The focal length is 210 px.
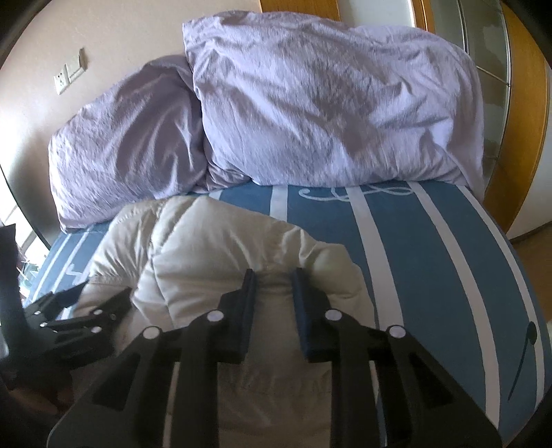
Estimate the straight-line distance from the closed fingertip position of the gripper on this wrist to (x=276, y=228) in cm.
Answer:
3.5

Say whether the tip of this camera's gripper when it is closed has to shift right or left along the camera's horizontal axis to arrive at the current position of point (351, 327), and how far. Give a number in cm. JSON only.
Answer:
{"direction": "right", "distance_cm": 2.7}

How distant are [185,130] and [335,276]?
393mm

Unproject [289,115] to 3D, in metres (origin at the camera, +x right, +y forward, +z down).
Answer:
(0.022, 0.289, -0.166)

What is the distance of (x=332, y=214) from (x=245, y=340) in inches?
10.90

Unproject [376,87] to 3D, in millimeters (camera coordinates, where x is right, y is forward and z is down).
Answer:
(164, 261, -226)

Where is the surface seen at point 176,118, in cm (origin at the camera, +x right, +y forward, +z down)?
(-20.0, 35.7, -22.0)

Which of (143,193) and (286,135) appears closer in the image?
(286,135)

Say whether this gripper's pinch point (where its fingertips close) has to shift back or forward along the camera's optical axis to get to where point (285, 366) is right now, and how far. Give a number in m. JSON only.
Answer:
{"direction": "back", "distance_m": 0.042}

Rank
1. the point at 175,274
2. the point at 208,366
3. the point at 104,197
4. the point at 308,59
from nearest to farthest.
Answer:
the point at 208,366 < the point at 175,274 < the point at 308,59 < the point at 104,197

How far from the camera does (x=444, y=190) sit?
32.1 centimetres

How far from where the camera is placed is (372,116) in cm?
29.8

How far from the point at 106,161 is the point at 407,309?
0.59m

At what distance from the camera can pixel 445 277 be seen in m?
0.20

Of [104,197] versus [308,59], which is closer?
[308,59]

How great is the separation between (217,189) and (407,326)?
1.352 ft

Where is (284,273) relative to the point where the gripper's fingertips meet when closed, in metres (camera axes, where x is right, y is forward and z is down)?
(0.004, -0.014, -0.011)

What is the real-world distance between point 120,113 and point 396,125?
0.54 m

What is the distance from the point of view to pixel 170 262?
0.13 metres

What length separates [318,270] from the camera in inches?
4.23

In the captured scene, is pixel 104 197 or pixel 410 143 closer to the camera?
pixel 410 143

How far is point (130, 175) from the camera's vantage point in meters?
0.37

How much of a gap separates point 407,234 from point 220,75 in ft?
1.35

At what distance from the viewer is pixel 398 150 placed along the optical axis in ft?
1.02

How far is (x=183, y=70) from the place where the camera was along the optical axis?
1.053 ft

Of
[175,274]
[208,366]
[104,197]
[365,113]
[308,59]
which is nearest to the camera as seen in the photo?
[208,366]

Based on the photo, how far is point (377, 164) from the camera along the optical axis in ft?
1.04
